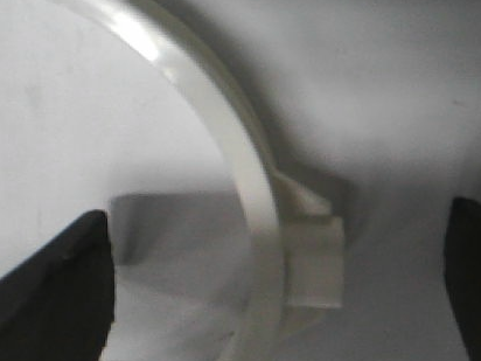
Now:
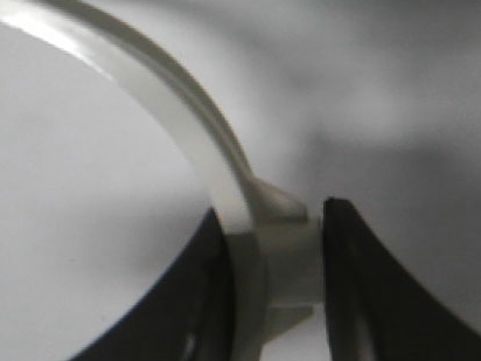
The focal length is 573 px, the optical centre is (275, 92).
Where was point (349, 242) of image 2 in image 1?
on the gripper
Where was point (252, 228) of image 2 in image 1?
moved
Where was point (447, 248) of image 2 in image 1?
out of view
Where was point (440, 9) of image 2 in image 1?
out of view
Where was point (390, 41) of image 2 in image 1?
out of view
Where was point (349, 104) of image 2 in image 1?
out of view
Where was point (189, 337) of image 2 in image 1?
on the gripper
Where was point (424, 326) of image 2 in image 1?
on the gripper
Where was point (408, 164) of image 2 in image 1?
out of view
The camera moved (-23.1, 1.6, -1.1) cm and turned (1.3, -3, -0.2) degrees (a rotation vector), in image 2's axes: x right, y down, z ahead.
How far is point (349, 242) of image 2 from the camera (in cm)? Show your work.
Match in image 1: it moves with the camera, so can't triangulate
Depth by eye ≈ 9.4 cm
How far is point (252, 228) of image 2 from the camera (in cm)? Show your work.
Match in image 1: it moved, so can't triangulate
Depth by eye ≈ 9.9 cm
